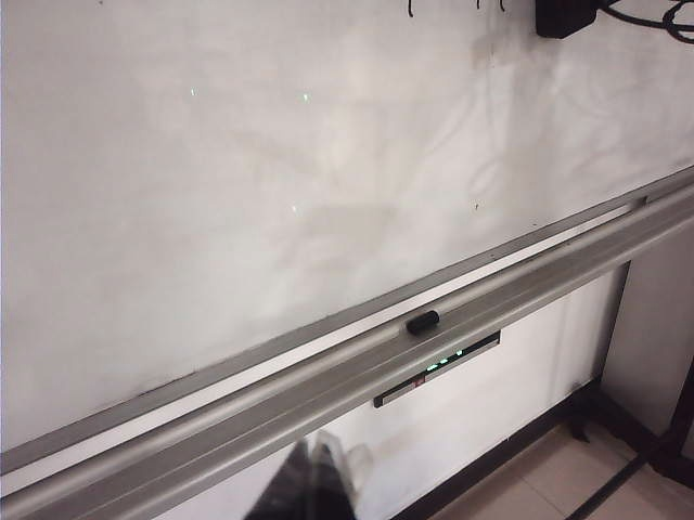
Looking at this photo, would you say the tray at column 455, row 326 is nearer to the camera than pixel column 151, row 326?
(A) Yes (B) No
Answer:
(B) No
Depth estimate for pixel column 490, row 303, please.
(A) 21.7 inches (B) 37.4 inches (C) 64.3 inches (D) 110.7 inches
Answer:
(A) 21.7 inches
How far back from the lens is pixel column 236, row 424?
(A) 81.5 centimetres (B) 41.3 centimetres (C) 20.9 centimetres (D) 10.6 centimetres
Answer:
(B) 41.3 centimetres
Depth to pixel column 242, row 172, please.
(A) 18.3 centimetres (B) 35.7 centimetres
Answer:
(B) 35.7 centimetres
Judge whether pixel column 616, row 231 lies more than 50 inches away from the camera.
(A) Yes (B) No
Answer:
(B) No
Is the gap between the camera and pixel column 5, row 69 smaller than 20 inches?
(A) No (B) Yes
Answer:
(B) Yes
